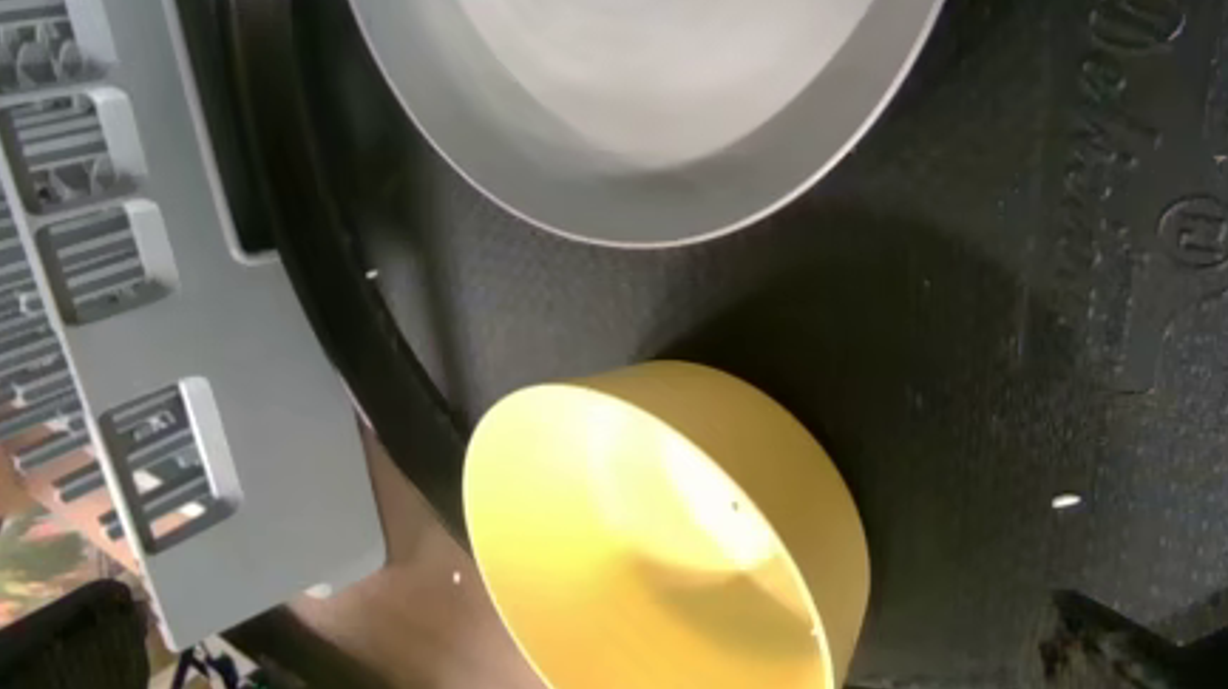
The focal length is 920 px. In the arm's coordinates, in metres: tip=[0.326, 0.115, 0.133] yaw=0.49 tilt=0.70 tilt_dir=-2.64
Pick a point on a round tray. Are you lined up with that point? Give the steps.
Round tray: pixel (1107, 313)
Spot straight below the gripper: (1012, 246)
Gap right in the image ≈ 0.020 m
Gap up in the image ≈ -0.009 m
Image right, in the arm's axes = (cos(yaw), sin(yaw)) = (cos(0.49), sin(0.49)) = (0.882, 0.471)
Image up, in the arm's axes = (-sin(yaw), cos(yaw)) = (-0.471, 0.882)
Move = gap right · image right + gap up · image up = 0.020 · (0.882, 0.471) + (-0.009) · (-0.471, 0.882) = (0.022, 0.001) m
Goal = tip + move = (0.326, 0.115) + (0.022, 0.001) = (0.348, 0.116) m
Distance to move = √(0.022² + 0.001²) = 0.022 m
Lined up (within 0.02 m)? 0.022 ≥ 0.02, so no
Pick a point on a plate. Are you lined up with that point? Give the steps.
Plate: pixel (648, 52)
Spot straight below the gripper: (1012, 246)
Gap right in the image ≈ -0.096 m
Gap up in the image ≈ 0.028 m
Image right, in the arm's axes = (cos(yaw), sin(yaw)) = (cos(0.49), sin(0.49)) = (0.882, 0.471)
Image up, in the arm's axes = (-sin(yaw), cos(yaw)) = (-0.471, 0.882)
Move = gap right · image right + gap up · image up = -0.096 · (0.882, 0.471) + 0.028 · (-0.471, 0.882) = (-0.098, -0.021) m
Goal = tip + move = (0.326, 0.115) + (-0.098, -0.021) = (0.228, 0.094) m
Distance to move = √((-0.098)² + (-0.021)²) = 0.100 m
Lined up (within 0.02 m)? 0.100 ≥ 0.02, so no
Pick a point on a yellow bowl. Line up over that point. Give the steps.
Yellow bowl: pixel (665, 534)
Spot straight below the gripper: (1012, 246)
Gap right in the image ≈ -0.082 m
Gap up in the image ≈ -0.118 m
Image right, in the arm's axes = (cos(yaw), sin(yaw)) = (cos(0.49), sin(0.49)) = (0.882, 0.471)
Image up, in the arm's axes = (-sin(yaw), cos(yaw)) = (-0.471, 0.882)
Move = gap right · image right + gap up · image up = -0.082 · (0.882, 0.471) + (-0.118) · (-0.471, 0.882) = (-0.017, -0.143) m
Goal = tip + move = (0.326, 0.115) + (-0.017, -0.143) = (0.309, -0.028) m
Distance to move = √((-0.017)² + (-0.143)²) = 0.144 m
Lined up already (within 0.02 m)? 0.144 ≥ 0.02, so no
